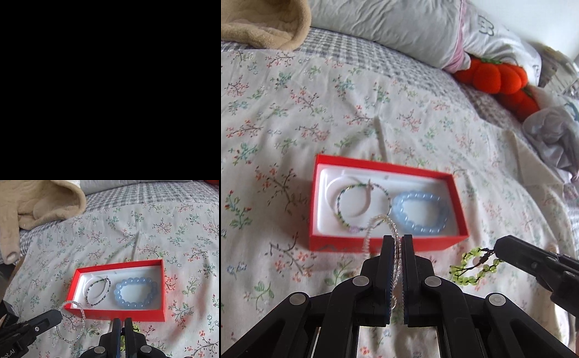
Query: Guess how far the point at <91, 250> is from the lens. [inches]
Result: 17.0
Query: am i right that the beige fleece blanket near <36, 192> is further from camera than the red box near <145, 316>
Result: yes
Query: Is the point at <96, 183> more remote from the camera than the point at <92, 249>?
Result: yes
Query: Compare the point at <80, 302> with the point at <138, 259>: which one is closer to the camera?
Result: point at <80, 302>
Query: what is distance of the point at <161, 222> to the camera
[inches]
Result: 15.1
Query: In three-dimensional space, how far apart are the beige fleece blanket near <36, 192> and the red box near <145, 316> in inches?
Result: 40.7
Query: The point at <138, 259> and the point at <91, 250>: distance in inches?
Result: 6.7
